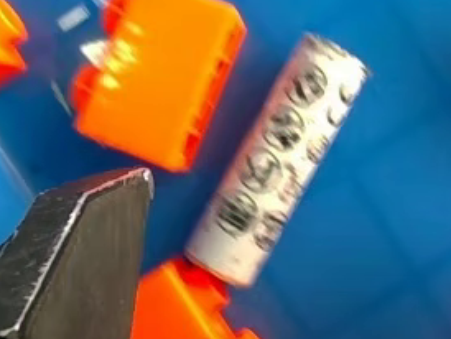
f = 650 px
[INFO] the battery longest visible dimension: 5.2 centimeters
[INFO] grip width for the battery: 1.5 centimeters
